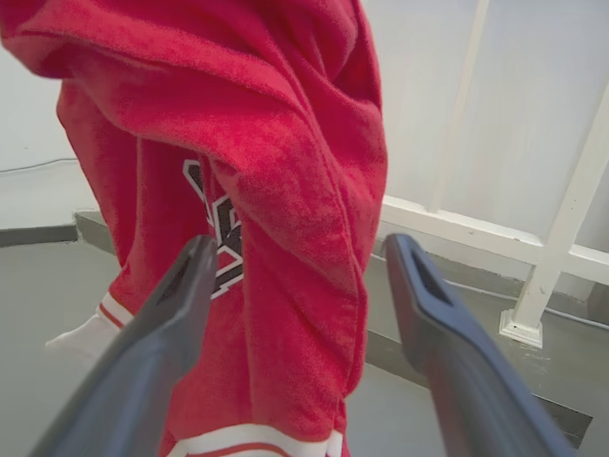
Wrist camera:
### Say the depth of the garment at column 217, row 59. [millimeters] Answer in a sentence.
The garment at column 217, row 59 sits about 98 millimetres away.

### I need to know: is the surface at column 367, row 132 over 200 millimetres from the camera? Return a boolean.
false

### Please report the distance between the lens and the surface at column 473, row 400. [millimeters] Tell me briefly.
Somewhere near 69 millimetres.

### Between the surface at column 70, row 207 and the surface at column 444, row 303, which is further from where the shot was taken? Answer in a sentence.
The farther one is the surface at column 70, row 207.

